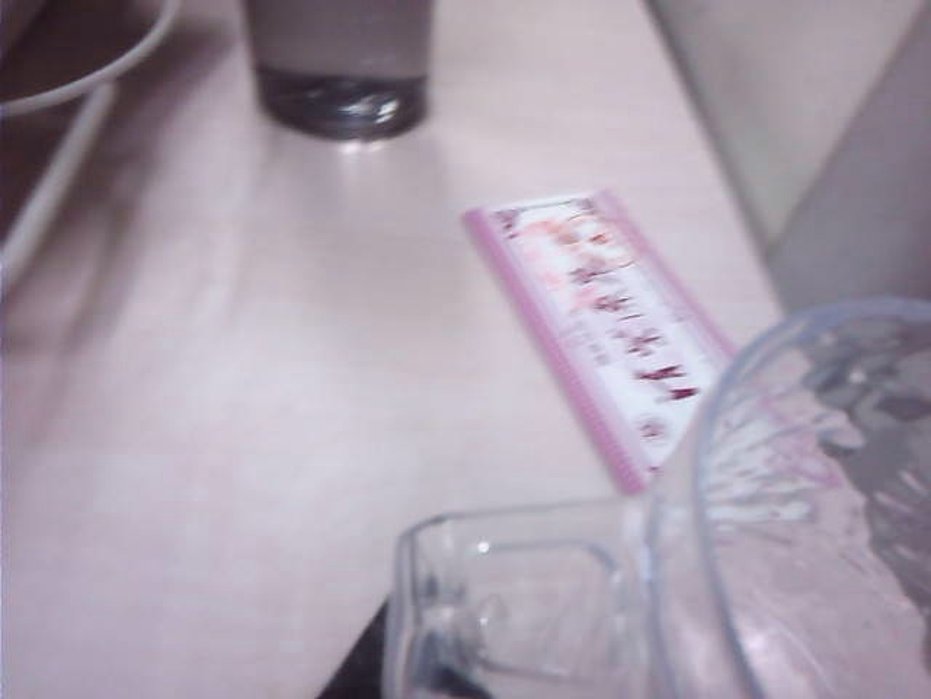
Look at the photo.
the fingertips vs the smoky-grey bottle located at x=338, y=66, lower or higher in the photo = lower
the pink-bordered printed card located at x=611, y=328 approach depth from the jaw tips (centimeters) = 12
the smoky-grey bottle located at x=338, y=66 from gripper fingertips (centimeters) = 21
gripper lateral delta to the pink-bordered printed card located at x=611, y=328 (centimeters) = 5 right
